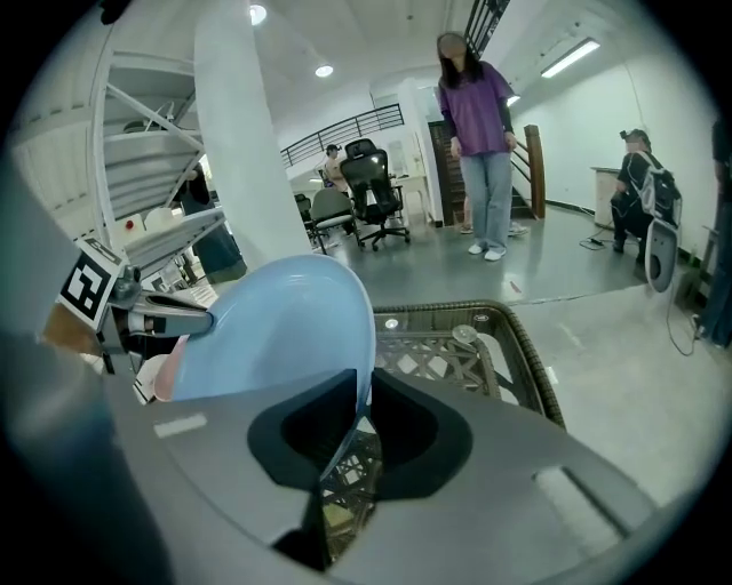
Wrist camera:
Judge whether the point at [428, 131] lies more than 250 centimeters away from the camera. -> nope
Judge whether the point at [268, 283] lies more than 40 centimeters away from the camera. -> nope
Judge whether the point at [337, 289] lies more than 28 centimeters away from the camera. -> nope
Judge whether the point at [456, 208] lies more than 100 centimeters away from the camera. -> yep
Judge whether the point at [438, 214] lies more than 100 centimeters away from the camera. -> yep
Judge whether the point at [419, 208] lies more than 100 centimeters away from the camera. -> yep
